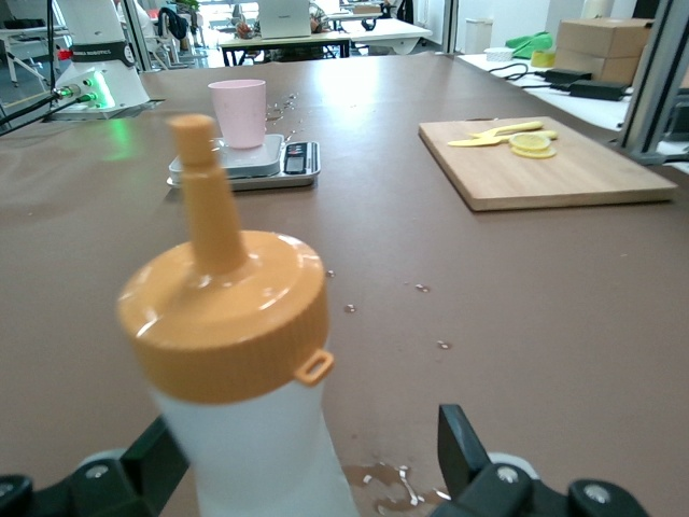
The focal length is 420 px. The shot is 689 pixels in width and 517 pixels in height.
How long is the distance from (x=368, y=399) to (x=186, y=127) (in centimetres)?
22.1

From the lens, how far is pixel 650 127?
0.57 m

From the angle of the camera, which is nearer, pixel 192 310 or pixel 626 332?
pixel 192 310

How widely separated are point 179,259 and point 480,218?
1.374 ft

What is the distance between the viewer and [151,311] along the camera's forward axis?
0.09m

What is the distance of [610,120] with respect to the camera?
2.568 ft

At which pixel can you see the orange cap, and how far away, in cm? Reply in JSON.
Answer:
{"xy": [224, 319], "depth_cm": 8.1}

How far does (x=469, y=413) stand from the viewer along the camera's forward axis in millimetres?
254

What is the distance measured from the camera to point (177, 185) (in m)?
0.54

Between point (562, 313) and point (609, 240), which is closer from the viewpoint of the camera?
point (562, 313)

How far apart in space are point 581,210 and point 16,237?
2.129 feet

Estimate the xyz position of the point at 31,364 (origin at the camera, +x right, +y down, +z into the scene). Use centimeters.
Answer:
(-23.2, 7.7, 30.3)

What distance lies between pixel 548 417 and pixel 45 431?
307 mm

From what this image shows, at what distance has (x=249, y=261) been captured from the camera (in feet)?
0.31

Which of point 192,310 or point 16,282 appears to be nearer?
point 192,310

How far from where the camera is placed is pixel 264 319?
82 millimetres

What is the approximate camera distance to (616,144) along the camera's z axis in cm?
63.0

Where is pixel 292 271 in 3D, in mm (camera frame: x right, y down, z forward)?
(-12, 3, 91)
